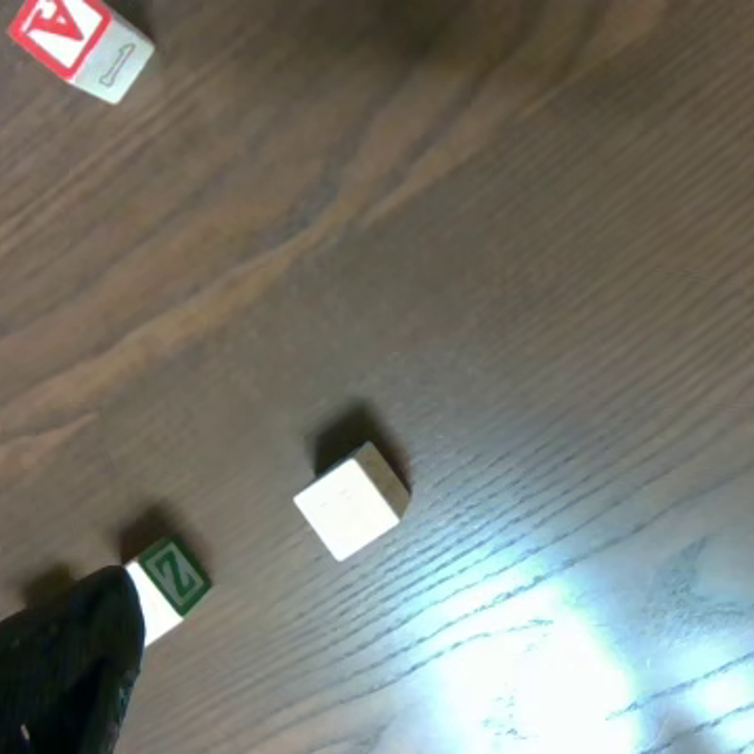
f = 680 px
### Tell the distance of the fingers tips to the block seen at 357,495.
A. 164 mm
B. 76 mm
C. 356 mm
A

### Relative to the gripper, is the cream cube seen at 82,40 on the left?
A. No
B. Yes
B

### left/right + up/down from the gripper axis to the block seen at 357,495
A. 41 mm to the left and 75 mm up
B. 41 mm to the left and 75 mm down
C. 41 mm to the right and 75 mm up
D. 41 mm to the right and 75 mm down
B

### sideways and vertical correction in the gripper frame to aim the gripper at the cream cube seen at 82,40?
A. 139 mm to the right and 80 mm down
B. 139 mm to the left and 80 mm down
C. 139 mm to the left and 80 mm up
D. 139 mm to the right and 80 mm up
C

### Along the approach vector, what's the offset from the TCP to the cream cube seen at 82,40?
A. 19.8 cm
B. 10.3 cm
A

